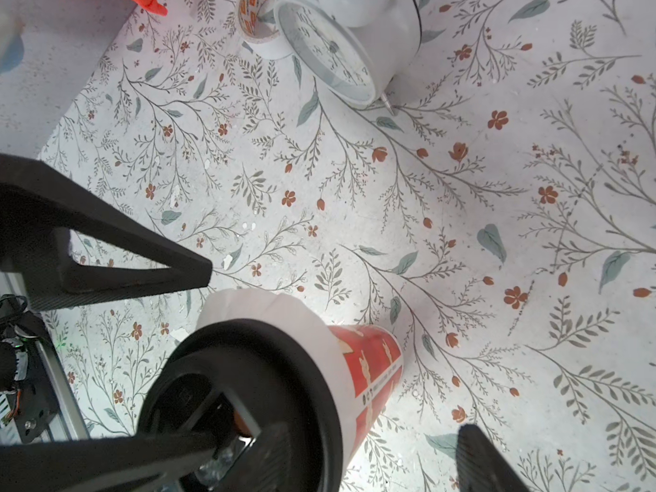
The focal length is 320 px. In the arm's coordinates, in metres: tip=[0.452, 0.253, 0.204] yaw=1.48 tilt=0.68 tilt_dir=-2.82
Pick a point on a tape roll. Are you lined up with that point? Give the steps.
Tape roll: at (259, 33)
Where the gripper would land if lowered vertically: (440, 360)
Gap right in the picture ≈ -0.197 m
Gap up in the picture ≈ 0.333 m
Picture right, in the arm's axes = (cos(yaw), sin(yaw)) = (cos(1.48), sin(1.48)) = (0.091, 0.996)
Picture up, in the arm's axes = (-sin(yaw), cos(yaw)) = (-0.996, 0.091)
Move = gap right × picture right + gap up × picture up = -0.197 × (0.091, 0.996) + 0.333 × (-0.996, 0.091) = (-0.350, -0.166) m
Target = tip + move = (0.452, 0.253) + (-0.350, -0.166) = (0.102, 0.087) m
Distance to move = √((-0.350)² + (-0.166)²) = 0.387 m
Lined up (within 0.02 m)? 0.387 ≥ 0.02, so no
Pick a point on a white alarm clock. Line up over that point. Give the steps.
White alarm clock: at (351, 27)
Where the gripper would land if lowered vertically: (440, 360)
Gap right in the picture ≈ -0.044 m
Gap up in the picture ≈ 0.215 m
Picture right, in the arm's axes = (cos(yaw), sin(yaw)) = (cos(1.48), sin(1.48)) = (0.091, 0.996)
Picture up, in the arm's axes = (-sin(yaw), cos(yaw)) = (-0.996, 0.091)
Move = gap right × picture right + gap up × picture up = -0.044 × (0.091, 0.996) + 0.215 × (-0.996, 0.091) = (-0.218, -0.024) m
Target = tip + move = (0.452, 0.253) + (-0.218, -0.024) = (0.234, 0.229) m
Distance to move = √((-0.218)² + (-0.024)²) = 0.219 m
Already lined up (within 0.02 m)? 0.219 ≥ 0.02, so no
